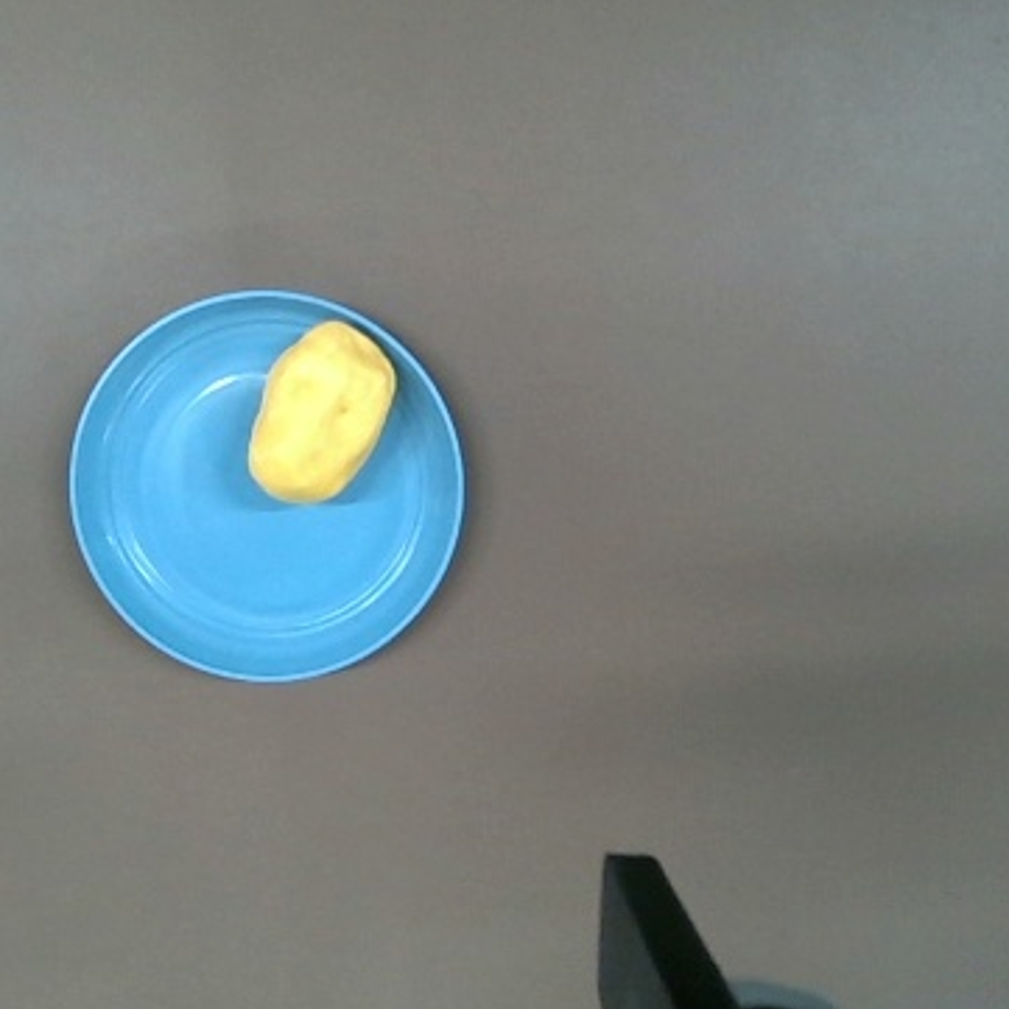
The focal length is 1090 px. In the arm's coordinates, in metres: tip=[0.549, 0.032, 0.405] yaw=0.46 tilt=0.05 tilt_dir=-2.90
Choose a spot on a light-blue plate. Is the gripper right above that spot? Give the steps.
Light-blue plate: at (194, 552)
Where the gripper would land: (371, 518)
Error right in the image: about -0.093 m
Error up in the image: about -0.018 m
Image right, in the arm's axes = (cos(yaw), sin(yaw)) = (cos(0.46), sin(0.46)) = (0.896, 0.444)
Image up, in the arm's axes = (-sin(yaw), cos(yaw)) = (-0.444, 0.896)
Move = error right * image right + error up * image up = -0.093 * (0.896, 0.444) + (-0.018) * (-0.444, 0.896) = (-0.075, -0.057) m
New position = tip + move = (0.549, 0.032) + (-0.075, -0.057) = (0.474, -0.025) m
Distance to move = sqrt((-0.075)^2 + (-0.057)^2) = 0.094 m
Lined up (within 0.02 m)? 0.094 >= 0.02, so no
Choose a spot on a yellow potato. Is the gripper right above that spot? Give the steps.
Yellow potato: at (322, 409)
Where the gripper would land: (371, 518)
Error right in the image: about -0.020 m
Error up in the image: about 0.058 m
Image right, in the arm's axes = (cos(yaw), sin(yaw)) = (cos(0.46), sin(0.46)) = (0.896, 0.444)
Image up, in the arm's axes = (-sin(yaw), cos(yaw)) = (-0.444, 0.896)
Move = error right * image right + error up * image up = -0.020 * (0.896, 0.444) + 0.058 * (-0.444, 0.896) = (-0.044, 0.043) m
New position = tip + move = (0.549, 0.032) + (-0.044, 0.043) = (0.505, 0.075) m
Distance to move = sqrt((-0.044)^2 + 0.043^2) = 0.062 m
Lined up (within 0.02 m)? 0.062 >= 0.02, so no
